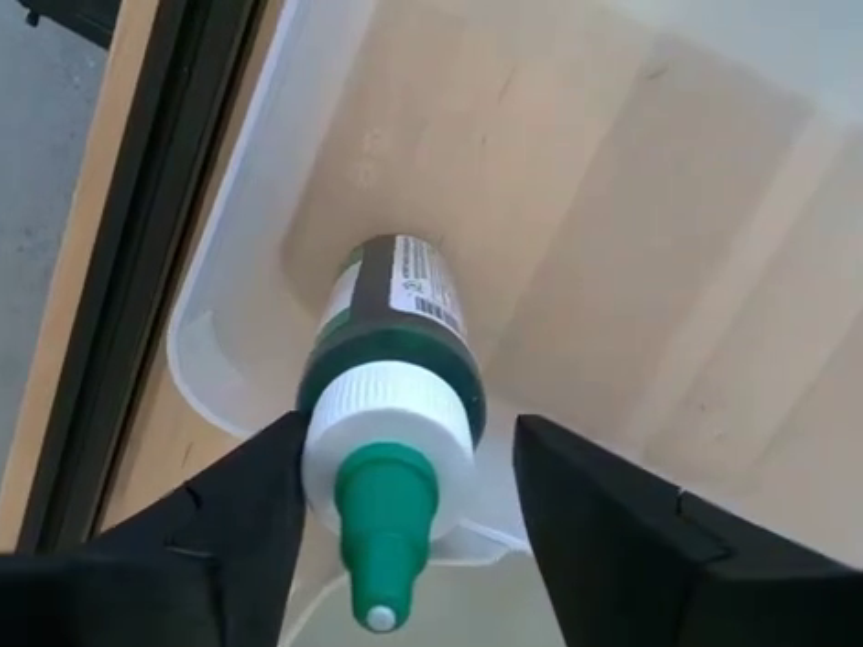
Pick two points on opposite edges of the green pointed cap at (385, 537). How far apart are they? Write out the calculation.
Actual size ≈ 1.1 cm
Edges: (341, 537), (427, 537)
Size in the image = 427 - 341 = 86 px
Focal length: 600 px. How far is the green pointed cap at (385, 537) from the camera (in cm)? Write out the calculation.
Depth = focal length × actual size / size in the image = 600 × 1.1 / 86 = 7.7 cm
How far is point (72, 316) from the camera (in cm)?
16.7
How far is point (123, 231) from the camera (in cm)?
15.9
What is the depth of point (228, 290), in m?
0.177
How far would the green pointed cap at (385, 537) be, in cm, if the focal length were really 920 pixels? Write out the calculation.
Depth = focal length × actual size / size in the image = 920 × 1.1 / 86 = 11.8 cm
